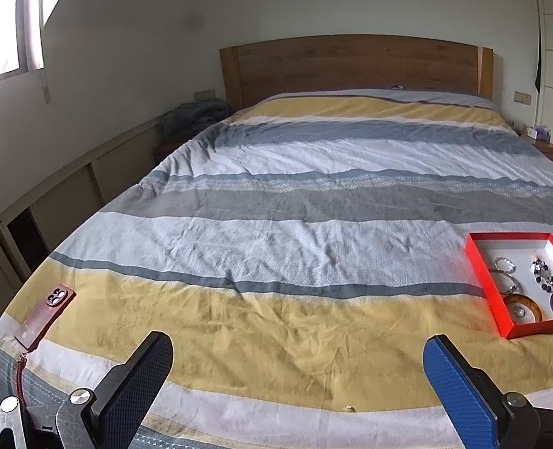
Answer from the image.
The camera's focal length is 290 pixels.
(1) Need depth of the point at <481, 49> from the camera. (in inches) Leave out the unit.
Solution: 53.4
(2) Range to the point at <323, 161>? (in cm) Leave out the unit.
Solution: 87.4
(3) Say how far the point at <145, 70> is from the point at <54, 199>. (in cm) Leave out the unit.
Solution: 106.0
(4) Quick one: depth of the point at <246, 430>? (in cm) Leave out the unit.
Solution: 25.0
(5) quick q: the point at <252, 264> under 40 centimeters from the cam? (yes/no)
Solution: No
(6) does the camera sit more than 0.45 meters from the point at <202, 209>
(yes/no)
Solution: Yes
